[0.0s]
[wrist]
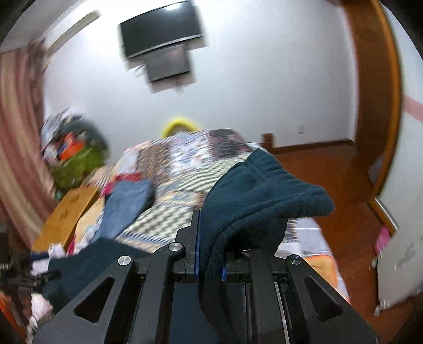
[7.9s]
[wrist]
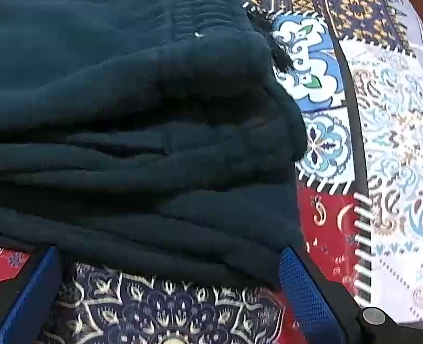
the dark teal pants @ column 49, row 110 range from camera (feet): 0.3
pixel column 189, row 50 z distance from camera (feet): 0.3
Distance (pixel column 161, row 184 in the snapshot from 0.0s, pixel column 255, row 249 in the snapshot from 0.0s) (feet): 2.2
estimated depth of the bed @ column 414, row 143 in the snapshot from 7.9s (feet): 0.7
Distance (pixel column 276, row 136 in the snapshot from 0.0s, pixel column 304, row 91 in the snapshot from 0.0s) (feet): 2.0
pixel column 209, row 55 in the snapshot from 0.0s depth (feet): 3.8
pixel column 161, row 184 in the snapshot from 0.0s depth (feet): 2.3
